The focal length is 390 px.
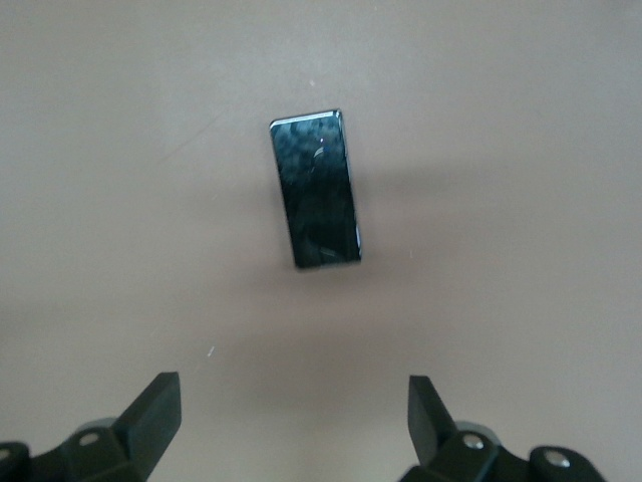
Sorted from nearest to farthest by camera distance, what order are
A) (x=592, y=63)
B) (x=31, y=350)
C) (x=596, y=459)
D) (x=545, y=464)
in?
(x=545, y=464) → (x=592, y=63) → (x=31, y=350) → (x=596, y=459)

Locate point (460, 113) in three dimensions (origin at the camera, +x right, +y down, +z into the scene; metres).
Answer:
(0.134, -0.125, 0.376)

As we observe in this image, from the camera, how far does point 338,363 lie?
17.69 inches

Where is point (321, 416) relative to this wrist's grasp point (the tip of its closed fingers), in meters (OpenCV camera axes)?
(0.008, 0.151, 0.305)

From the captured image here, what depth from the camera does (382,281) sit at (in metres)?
0.423

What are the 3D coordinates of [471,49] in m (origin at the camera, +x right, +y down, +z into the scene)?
(0.139, -0.181, 0.361)

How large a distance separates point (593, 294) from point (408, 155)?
0.263 metres

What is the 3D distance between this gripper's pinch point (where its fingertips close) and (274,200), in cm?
26.0

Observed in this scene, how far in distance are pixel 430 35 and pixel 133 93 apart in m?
0.286

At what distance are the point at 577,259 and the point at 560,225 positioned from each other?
0.045 metres

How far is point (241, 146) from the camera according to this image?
1.261 feet

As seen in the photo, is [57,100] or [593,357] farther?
[593,357]

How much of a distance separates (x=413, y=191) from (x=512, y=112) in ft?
0.393

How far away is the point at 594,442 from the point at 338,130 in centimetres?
49.4

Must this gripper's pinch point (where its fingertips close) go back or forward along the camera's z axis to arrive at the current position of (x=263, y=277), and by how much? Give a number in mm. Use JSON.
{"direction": "forward", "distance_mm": 257}

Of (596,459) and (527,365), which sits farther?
(596,459)

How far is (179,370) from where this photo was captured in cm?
45.1

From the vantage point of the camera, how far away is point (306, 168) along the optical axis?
1.262 ft

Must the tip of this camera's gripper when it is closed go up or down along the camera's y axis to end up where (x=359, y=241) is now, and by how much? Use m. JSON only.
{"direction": "up", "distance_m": 0.061}

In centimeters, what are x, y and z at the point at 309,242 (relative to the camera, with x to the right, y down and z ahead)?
(-1.5, 0.0, 40.7)

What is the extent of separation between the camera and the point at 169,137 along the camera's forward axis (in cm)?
38.1

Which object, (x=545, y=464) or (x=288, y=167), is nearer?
(x=545, y=464)

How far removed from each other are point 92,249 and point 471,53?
16.93 inches

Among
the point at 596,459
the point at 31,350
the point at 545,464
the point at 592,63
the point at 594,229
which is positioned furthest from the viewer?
the point at 596,459

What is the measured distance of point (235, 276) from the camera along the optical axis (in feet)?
1.379

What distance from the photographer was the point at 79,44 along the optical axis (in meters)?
0.357

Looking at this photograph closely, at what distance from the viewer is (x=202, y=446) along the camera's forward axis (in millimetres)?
480
